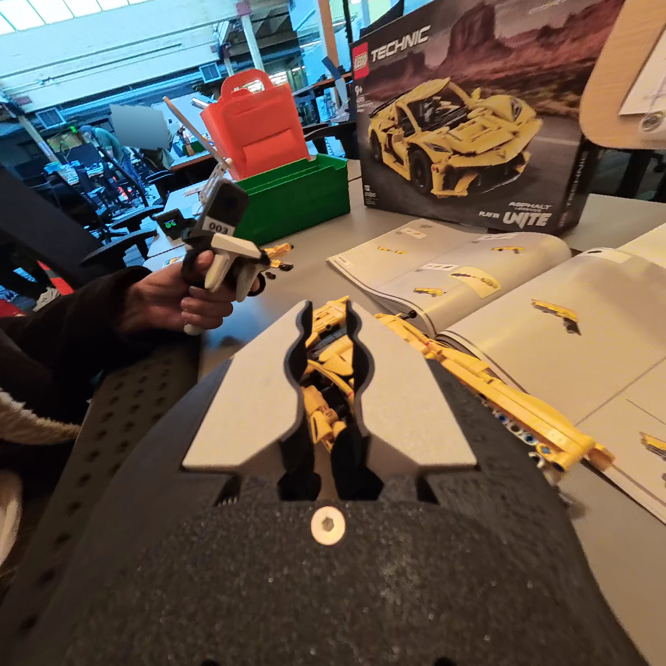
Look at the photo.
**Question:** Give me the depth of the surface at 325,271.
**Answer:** around 45 centimetres

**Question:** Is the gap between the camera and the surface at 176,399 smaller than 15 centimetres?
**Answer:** nope

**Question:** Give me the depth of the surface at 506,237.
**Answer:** around 35 centimetres

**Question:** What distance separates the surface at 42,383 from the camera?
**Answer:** around 31 centimetres

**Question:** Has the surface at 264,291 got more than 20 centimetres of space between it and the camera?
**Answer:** yep

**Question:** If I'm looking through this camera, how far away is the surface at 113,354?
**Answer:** around 36 centimetres

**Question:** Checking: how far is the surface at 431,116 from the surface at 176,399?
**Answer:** around 51 centimetres

